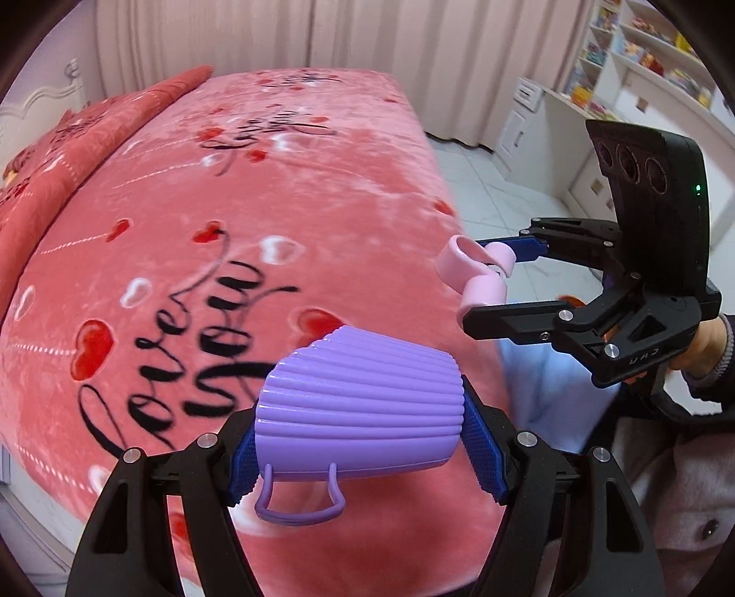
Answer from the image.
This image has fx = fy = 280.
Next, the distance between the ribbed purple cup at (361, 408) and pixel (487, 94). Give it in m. approx. 2.11 metres
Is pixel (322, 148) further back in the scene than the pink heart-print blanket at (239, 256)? yes
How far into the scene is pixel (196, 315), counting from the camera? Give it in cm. approx. 27 centimetres
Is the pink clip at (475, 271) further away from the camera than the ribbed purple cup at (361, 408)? yes
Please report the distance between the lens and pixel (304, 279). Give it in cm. approx. 30 centimetres
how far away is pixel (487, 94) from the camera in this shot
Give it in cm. approx. 132 centimetres
